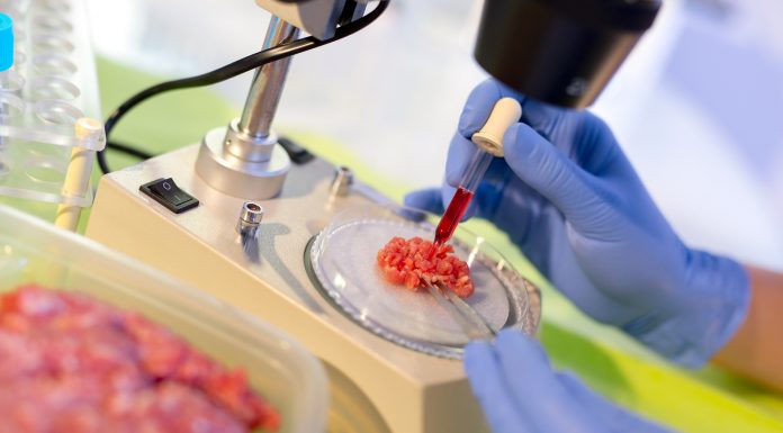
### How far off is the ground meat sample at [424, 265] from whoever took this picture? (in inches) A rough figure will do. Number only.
20

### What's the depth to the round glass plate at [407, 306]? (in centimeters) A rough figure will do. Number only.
50

